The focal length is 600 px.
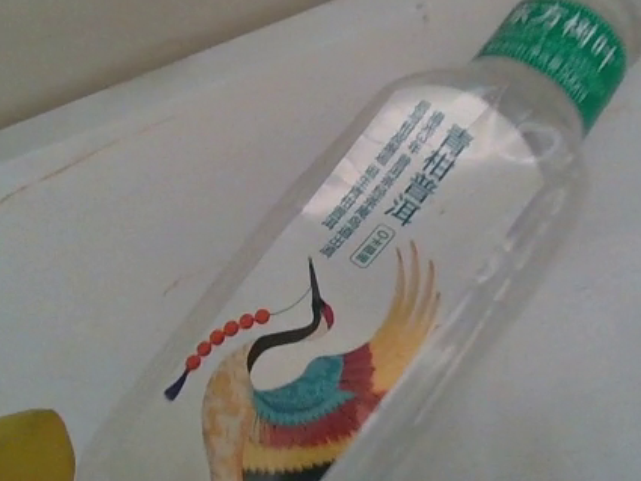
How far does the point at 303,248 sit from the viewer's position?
0.444 ft

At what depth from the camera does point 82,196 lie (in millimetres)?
215

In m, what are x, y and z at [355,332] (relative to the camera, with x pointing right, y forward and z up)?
(0.007, 0.126, -0.019)

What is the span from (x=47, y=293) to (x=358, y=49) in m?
0.139

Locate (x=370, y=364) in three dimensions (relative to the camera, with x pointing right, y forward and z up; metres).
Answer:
(0.010, 0.123, -0.025)

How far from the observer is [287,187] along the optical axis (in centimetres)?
20.5

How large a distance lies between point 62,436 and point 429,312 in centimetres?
7.5

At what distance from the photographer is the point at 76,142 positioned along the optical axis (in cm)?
22.1

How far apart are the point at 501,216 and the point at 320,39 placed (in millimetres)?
118

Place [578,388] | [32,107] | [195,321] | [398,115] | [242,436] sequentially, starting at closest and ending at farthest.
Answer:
[242,436], [398,115], [578,388], [195,321], [32,107]

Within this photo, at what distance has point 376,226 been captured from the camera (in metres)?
0.135

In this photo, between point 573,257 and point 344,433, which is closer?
point 344,433

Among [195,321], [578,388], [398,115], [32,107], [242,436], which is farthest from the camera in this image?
[32,107]

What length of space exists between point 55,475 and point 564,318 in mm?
146

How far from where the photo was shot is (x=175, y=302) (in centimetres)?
20.0

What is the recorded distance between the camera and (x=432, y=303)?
0.431ft

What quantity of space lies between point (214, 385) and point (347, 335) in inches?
1.15

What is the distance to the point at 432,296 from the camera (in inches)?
5.19

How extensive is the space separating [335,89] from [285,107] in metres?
0.019

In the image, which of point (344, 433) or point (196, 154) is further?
point (196, 154)

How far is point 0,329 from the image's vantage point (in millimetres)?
206

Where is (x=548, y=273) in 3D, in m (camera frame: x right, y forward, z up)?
(0.073, 0.186, -0.011)

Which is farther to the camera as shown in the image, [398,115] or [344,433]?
[398,115]
